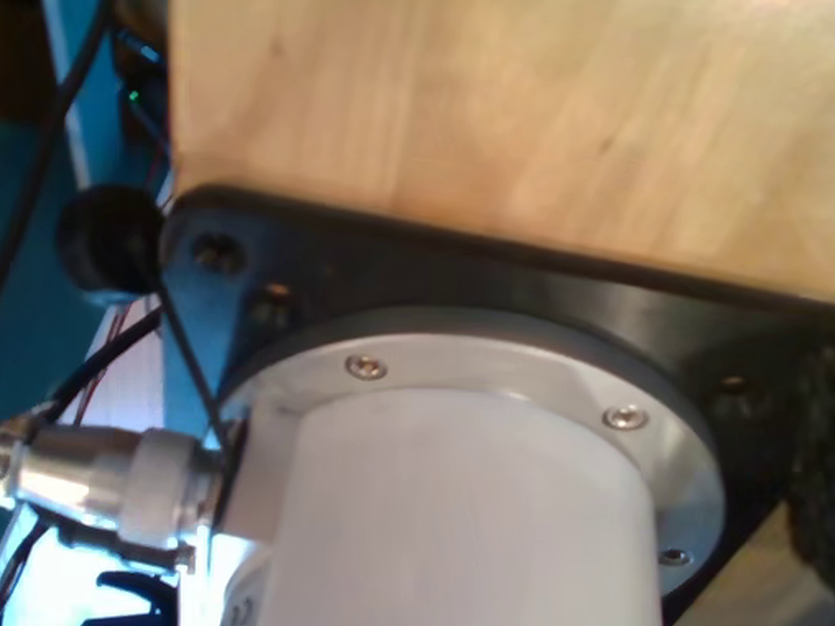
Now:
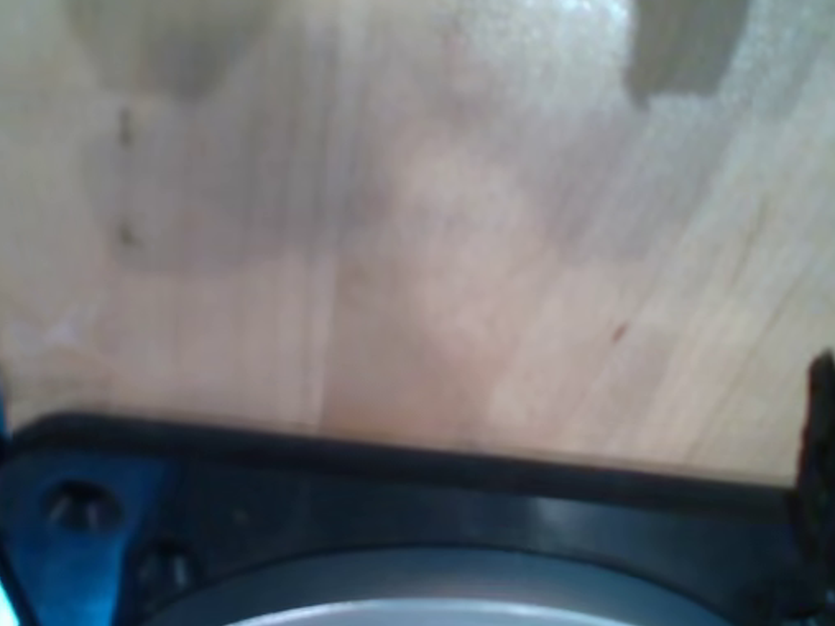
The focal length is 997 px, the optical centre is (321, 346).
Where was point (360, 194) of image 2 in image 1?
[433, 28]
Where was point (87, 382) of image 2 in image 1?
[234, 160]
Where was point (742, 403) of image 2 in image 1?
[691, 208]
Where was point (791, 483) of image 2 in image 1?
[733, 279]
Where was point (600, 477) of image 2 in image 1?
[588, 262]
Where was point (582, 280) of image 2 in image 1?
[581, 103]
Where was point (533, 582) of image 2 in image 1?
[532, 334]
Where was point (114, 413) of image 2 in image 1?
[249, 186]
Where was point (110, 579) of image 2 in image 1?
[232, 318]
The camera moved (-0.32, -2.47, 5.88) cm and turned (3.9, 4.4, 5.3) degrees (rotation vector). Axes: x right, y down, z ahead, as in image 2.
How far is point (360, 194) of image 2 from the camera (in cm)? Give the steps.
Same point in image 1: (433, 28)
Lens distortion: small
Corrected for the turn = (433, 28) rotated by (-3.9, -4.4, -5.3) degrees = (329, 97)
Shift in y = 97 - 194 = -97 px
Pixels from centre = 97 - 346 = -249 px
Depth = (focal length × move down - pixels from centre × move ahead) / shift = (997 × (-2.47) - (-249) × 5.88) / (-97) = (-2462.59 - (-1464.12)) / (-97) = -998.47 / (-97) = 10.3 cm
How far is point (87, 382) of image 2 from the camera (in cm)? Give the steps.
Same point in image 1: (234, 160)
Lens distortion: small
Corrected for the turn = (234, 160) rotated by (-3.9, -4.4, -5.3) degrees = (144, 240)
Shift in y = 240 - 382 = -142 px
Pixels from centre = 240 - 346 = -106 px
Depth = (focal length × move down - pixels from centre × move ahead) / shift = (997 × (-2.47) - (-106) × 5.88) / (-142) = (-2462.59 - (-623.28)) / (-142) = -1839.31 / (-142) = 13.0 cm
